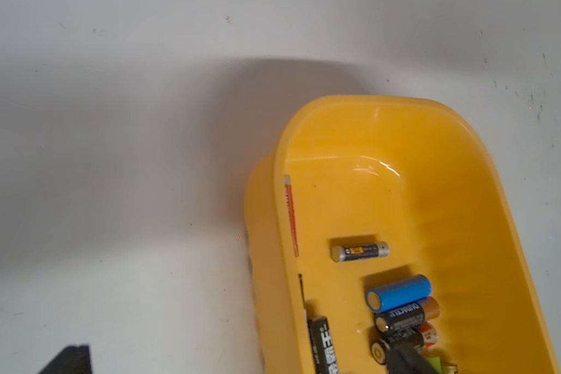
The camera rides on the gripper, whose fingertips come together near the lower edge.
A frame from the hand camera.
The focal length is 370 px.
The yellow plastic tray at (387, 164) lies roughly 213 millimeters from the fingertips.
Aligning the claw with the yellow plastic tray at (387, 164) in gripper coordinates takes 110 millimeters right and 43 millimeters down.
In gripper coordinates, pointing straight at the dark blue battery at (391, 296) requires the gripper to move down.
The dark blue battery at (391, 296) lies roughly 171 millimeters from the fingertips.
